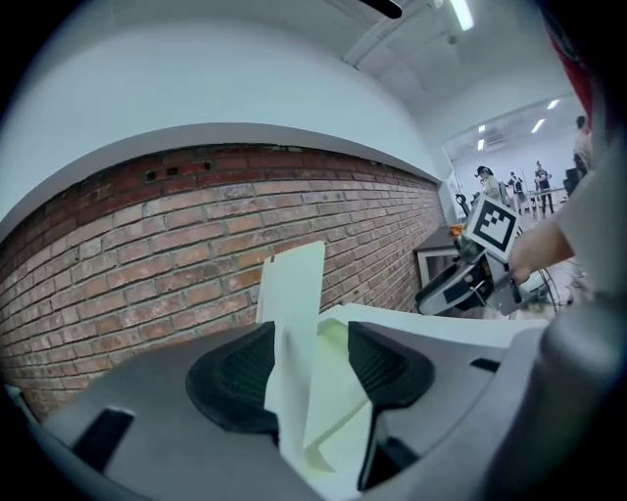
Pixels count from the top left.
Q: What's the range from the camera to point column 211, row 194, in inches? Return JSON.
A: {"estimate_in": 16.0}
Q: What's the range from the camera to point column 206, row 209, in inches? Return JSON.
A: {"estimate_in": 15.7}
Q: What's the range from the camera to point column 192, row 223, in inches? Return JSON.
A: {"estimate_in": 14.7}
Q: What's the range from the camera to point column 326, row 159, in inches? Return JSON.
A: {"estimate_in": 26.8}
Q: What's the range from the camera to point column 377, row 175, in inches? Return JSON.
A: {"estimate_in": 36.1}
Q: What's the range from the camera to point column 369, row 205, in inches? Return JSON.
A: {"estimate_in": 32.1}
